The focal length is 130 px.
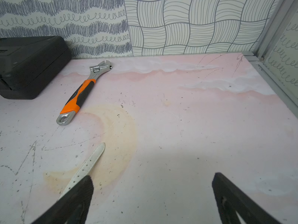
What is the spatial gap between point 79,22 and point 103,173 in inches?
15.33

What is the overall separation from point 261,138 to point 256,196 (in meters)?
0.08

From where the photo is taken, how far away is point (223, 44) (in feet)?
1.24

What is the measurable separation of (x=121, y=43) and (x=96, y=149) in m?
0.32

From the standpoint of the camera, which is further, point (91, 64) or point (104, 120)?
point (91, 64)

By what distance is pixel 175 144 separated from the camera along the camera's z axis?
196 millimetres

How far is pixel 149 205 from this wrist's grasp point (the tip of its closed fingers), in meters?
0.08

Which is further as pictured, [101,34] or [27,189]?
[101,34]

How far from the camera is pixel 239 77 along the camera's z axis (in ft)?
0.93

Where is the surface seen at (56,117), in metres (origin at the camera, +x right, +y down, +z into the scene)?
(-0.182, 0.010, 0.249)

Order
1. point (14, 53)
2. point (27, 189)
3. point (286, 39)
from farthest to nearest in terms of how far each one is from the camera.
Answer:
point (286, 39)
point (14, 53)
point (27, 189)

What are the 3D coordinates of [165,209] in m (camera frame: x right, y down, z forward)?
(0.020, 0.106, 0.147)

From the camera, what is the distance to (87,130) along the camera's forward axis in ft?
0.74

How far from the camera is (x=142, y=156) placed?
189 mm

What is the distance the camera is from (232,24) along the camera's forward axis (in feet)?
1.11

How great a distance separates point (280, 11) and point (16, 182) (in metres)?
0.62

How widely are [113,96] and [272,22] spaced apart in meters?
0.45

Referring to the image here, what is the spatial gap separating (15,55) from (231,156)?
1.546ft

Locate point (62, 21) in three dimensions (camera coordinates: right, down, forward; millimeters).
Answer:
(-247, -241, 356)

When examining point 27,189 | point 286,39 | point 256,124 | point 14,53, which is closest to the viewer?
point 27,189

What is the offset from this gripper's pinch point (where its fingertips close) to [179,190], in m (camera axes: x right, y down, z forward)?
(0.036, 0.043, 0.062)

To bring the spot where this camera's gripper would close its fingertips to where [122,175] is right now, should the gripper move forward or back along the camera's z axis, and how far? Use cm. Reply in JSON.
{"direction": "forward", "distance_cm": 7.8}

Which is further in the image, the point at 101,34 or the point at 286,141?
the point at 101,34

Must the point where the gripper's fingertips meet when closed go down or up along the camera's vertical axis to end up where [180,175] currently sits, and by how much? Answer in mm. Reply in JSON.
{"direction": "down", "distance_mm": 30}

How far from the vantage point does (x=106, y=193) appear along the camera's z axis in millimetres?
163

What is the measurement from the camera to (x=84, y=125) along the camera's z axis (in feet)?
0.76

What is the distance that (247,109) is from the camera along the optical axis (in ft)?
0.74
